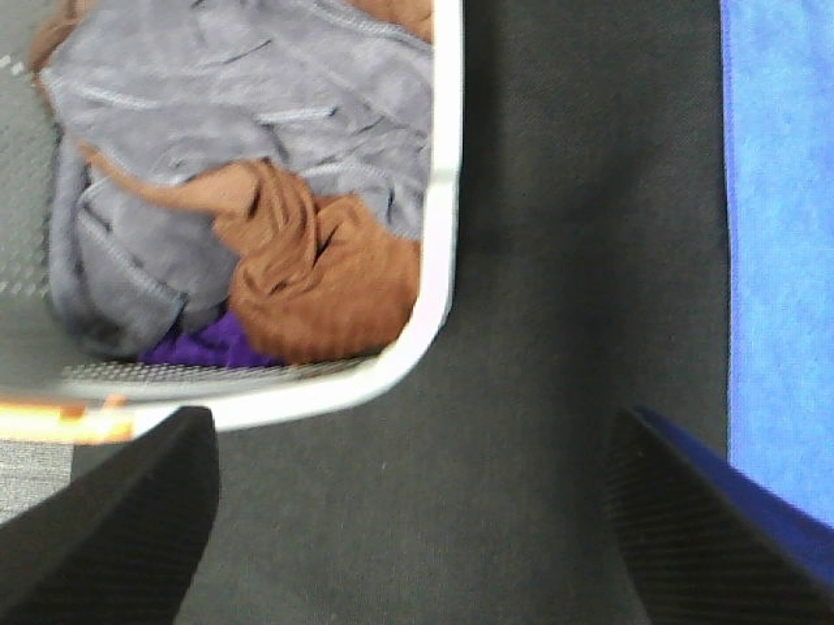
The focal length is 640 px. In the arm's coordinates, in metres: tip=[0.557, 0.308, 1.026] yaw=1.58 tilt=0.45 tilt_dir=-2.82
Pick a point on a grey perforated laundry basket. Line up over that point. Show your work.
Grey perforated laundry basket: at (56, 387)
Spot straight below the gripper: (471, 363)
Error right in the image: about -0.183 m
Error up in the image: about -0.006 m
Image right, in the arm's axes = (cos(yaw), sin(yaw)) = (cos(1.58), sin(1.58)) = (-0.009, 1.000)
Image up, in the arm's axes = (-sin(yaw), cos(yaw)) = (-1.000, -0.009)
Move = error right * image right + error up * image up = -0.183 * (-0.009, 1.000) + (-0.006) * (-1.000, -0.009) = (0.008, -0.183) m
Target = tip + move = (0.557, 0.308) + (0.008, -0.183) = (0.565, 0.125) m
Distance to move = sqrt(0.008^2 + (-0.183)^2) = 0.183 m
Already lined up (within 0.02 m)? 0.183 >= 0.02, so no
